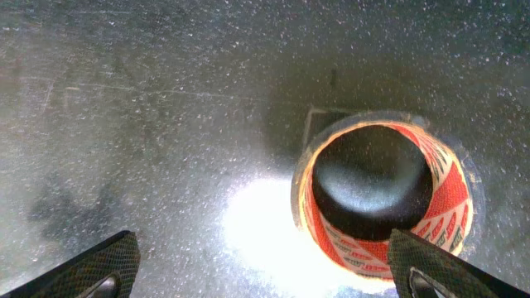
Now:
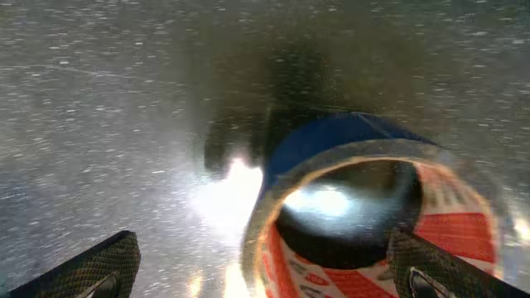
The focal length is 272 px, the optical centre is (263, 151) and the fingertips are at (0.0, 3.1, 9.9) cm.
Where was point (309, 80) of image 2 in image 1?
[338, 93]
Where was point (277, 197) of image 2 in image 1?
[313, 151]
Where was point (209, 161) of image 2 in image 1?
[268, 151]
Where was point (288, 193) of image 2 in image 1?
[320, 148]
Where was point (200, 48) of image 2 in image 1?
[266, 75]
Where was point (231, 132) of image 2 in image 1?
[285, 130]
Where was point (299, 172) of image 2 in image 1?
[326, 134]
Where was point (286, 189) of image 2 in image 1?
[318, 145]
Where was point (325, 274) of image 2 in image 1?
[360, 245]
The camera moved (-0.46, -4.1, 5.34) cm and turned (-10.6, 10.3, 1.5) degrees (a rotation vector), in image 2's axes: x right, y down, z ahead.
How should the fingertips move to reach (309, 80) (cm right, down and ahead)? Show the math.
Same point in image 1: (338, 93)
Lens distortion: small
With the camera's turn undone = (338, 93) rotated by (10.6, -10.3, -1.5) degrees = (288, 39)
Shift in y = 39 - 80 = -41 px
Pixels from centre = 39 - 151 = -112 px
Depth = (focal length × move down - pixels from centre × move ahead) / shift = (272 × (-4.1) - (-112) × 5.34) / (-41) = (-1115.2 - (-598.08)) / (-41) = -517.12 / (-41) = 12.6 cm
Right of the camera = (x - centre x) × depth / focal length = (309 - 263) × 12.6 / 272 = 2.1 cm
Down from the camera = (y - centre y) × depth / focal length = (80 - 151) × 12.6 / 272 = -3.3 cm
Offset = (right, down, depth) - fingertips = (2.1, -3.3, 12.6) - (0.0, 3.1, 9.9) = (2.1, -6.4, 2.7) cm
Between the fingers? no
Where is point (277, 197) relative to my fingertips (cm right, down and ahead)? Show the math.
Same point in image 1: (313, 151)
Lens distortion: small
With the camera's turn undone = (313, 151) rotated by (10.6, -10.3, -1.5) degrees = (263, 100)
Shift in y = 100 - 197 = -97 px
Pixels from centre = 100 - 151 = -51 px
Depth = (focal length × move down - pixels from centre × move ahead) / shift = (272 × (-4.1) - (-51) × 5.34) / (-97) = (-1115.2 - (-272.34)) / (-97) = -842.86 / (-97) = 8.7 cm
Right of the camera = (x - centre x) × depth / focal length = (277 - 263) × 8.7 / 272 = 0.4 cm
Down from the camera = (y - centre y) × depth / focal length = (197 - 151) × 8.7 / 272 = 1.5 cm
Offset = (right, down, depth) - fingertips = (0.4, 1.5, 8.7) - (0.0, 3.1, 9.9) = (0.4, -1.6, -1.2) cm
Between the fingers? no
